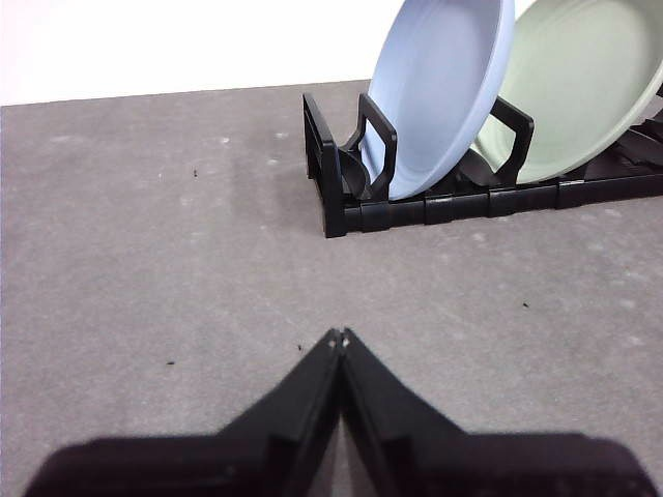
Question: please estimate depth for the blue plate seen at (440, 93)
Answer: 380 mm

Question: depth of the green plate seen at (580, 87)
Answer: 390 mm

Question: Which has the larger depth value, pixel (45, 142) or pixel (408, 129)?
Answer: pixel (45, 142)

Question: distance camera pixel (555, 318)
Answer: 289 mm

